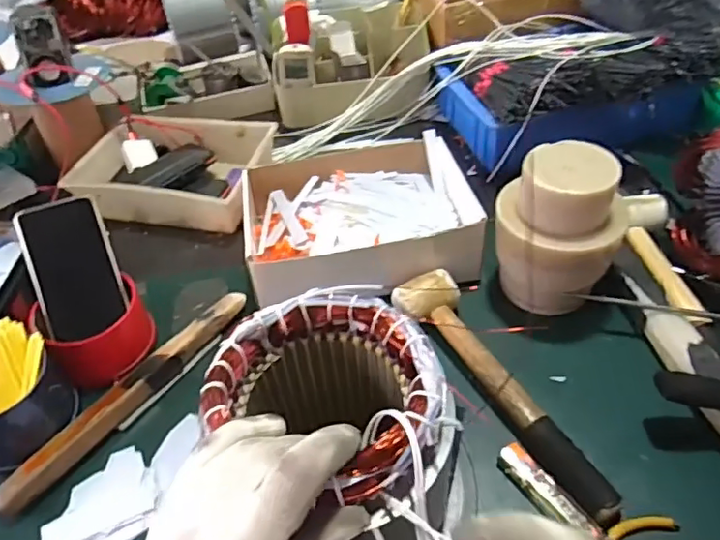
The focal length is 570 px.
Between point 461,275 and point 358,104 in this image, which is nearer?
point 461,275

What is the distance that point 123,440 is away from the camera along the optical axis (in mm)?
504

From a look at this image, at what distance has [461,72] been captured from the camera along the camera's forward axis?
0.787 m

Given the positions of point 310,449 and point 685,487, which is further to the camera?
point 685,487

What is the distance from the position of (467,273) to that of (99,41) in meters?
1.023

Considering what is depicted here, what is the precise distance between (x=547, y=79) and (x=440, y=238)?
267mm

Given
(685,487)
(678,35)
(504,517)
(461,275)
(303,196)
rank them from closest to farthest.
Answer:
(504,517) < (685,487) < (461,275) < (303,196) < (678,35)

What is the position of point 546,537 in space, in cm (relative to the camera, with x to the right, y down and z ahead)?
(6.8, 9.8, 21.3)

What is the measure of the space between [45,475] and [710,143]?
26.57 inches

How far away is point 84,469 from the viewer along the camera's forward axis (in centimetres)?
48.2

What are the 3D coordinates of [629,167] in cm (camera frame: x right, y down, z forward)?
(34.7, -13.2, 75.8)

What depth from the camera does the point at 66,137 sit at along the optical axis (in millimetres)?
732

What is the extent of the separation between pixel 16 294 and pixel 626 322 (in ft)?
2.070

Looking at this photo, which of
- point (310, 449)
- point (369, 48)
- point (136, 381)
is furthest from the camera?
point (369, 48)

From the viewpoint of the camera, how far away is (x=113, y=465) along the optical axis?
0.488 metres

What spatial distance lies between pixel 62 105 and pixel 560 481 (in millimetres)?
716

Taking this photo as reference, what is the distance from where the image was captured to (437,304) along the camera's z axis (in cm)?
55.9

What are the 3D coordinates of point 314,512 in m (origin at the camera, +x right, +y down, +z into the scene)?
(-0.023, 0.119, 0.279)

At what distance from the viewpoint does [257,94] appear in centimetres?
91.1

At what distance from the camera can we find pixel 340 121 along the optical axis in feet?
2.772

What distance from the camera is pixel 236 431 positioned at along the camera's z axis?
29.4 centimetres

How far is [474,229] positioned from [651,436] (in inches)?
9.36

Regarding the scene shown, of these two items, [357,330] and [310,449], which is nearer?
[310,449]
